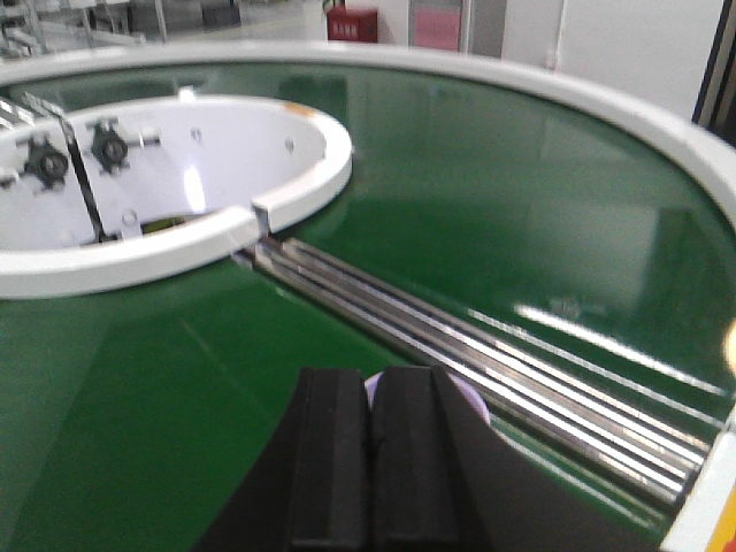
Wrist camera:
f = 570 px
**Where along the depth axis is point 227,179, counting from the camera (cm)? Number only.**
111

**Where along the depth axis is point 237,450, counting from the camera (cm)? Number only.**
42

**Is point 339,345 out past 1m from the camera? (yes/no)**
No.

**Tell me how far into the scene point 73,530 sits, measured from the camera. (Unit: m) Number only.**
0.37

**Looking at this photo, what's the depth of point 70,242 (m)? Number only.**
1.04

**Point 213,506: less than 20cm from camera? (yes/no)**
No.

